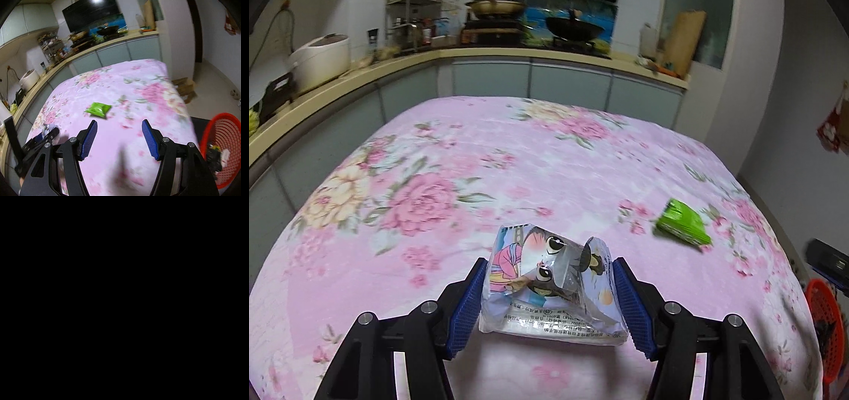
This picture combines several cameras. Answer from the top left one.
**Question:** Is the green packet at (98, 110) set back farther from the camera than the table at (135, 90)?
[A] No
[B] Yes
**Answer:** A

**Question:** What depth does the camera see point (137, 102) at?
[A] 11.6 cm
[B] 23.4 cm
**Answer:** B

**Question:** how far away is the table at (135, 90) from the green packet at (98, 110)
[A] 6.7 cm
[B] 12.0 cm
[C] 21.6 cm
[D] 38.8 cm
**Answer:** B

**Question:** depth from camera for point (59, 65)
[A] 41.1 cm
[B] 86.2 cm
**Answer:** B

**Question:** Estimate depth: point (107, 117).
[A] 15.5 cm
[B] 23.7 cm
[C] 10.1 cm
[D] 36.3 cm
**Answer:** B

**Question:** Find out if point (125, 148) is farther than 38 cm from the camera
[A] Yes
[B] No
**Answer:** B

